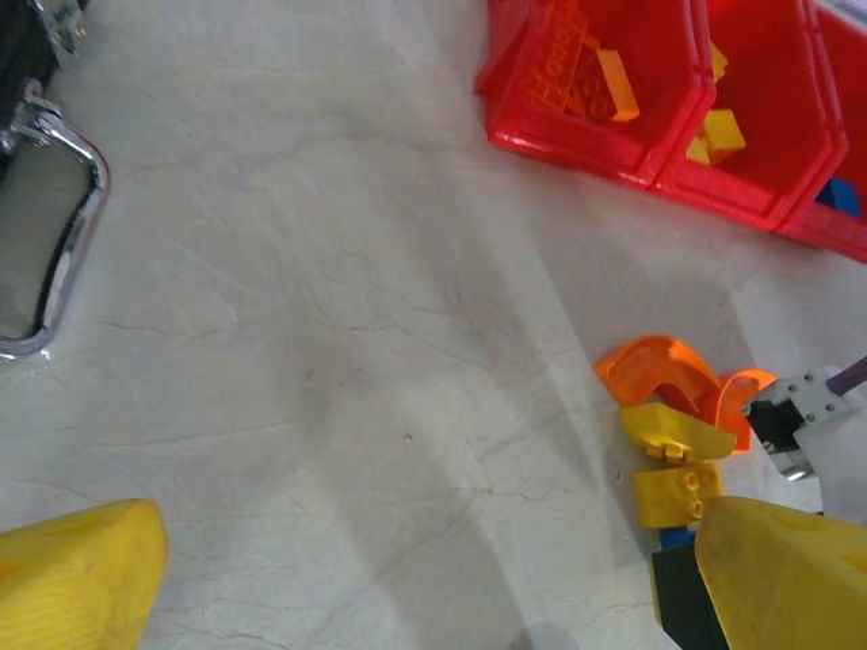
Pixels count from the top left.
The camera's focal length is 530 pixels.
Input: Would turning the camera left swing it toward or away from the yellow lego seen at column 672, row 494?
Output: Away from
Input: Would pulling the glossy curved orange arch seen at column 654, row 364 to the left bring it closer to the centre of the photo?
Output: Yes
Input: Suppose the glossy curved orange arch and a cup placed at the exact middle of the image trade positions. Which way does the glossy curved orange arch travel, right or left?
Output: Left
Input: Sweeping your gaze up the frame from its lower edge, which would you notice first, the glossy curved orange arch or the yellow lego seen at column 672, row 494?
Output: The yellow lego
Input: Should the camera swing left or right to carry the yellow lego seen at column 672, row 494 away from the centre of the view?
Output: Left
